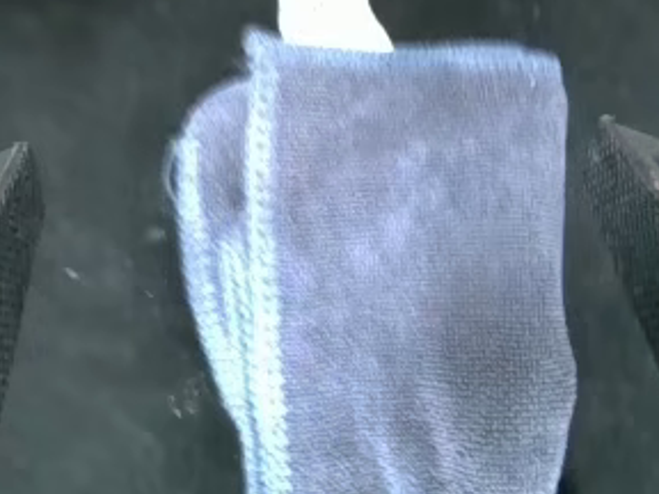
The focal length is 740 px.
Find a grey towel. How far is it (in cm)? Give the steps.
Location: (371, 161)
Opposite edges: (193, 309), (561, 300)
Span in the image = √((561 - 193)² + (309 - 300)²) = 368 px
Real span ≈ 8.7 cm
Distance from the camera = focal length · real span / span in the image = 740 · 8.7 / 368 = 17.5 cm
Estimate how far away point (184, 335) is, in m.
0.195
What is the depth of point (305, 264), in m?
0.166
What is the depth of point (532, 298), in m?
0.172
